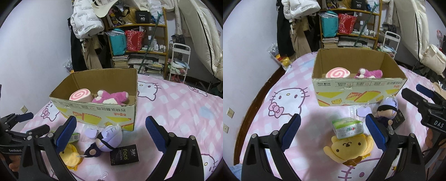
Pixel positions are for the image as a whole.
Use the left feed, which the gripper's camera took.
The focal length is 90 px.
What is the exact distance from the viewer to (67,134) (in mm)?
76

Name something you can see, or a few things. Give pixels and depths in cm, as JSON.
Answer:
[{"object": "pink swirl roll plush", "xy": [81, 95], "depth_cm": 27.1}, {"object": "open cardboard box", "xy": [97, 113], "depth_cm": 17.9}, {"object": "purple-haired doll", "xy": [108, 139], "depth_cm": 14.8}, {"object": "magenta plush", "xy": [111, 96], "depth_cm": 25.4}, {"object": "bedspread", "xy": [181, 111], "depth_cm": 21.3}, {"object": "yellow dog plush", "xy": [70, 157], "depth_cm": 14.1}]

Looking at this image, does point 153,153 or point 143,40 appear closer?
point 153,153

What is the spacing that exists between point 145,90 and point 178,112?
0.518 ft

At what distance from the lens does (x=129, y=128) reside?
0.198 meters

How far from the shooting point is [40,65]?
782 millimetres

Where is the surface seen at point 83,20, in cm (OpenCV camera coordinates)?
(-25.8, -66.9, 56.2)

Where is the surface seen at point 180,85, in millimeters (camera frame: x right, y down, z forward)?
(341, -34, 321)

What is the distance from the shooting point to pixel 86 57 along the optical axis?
1.019 meters

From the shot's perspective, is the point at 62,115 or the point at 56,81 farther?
the point at 56,81

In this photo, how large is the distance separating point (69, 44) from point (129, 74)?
1.201 metres

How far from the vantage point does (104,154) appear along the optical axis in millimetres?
176

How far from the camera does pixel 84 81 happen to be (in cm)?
31.9

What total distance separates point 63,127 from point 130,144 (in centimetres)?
17.7

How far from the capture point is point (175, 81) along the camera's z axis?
828 mm

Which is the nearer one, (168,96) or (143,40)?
(168,96)

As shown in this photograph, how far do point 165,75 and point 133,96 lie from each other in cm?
84.6

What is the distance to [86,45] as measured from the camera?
0.915 meters
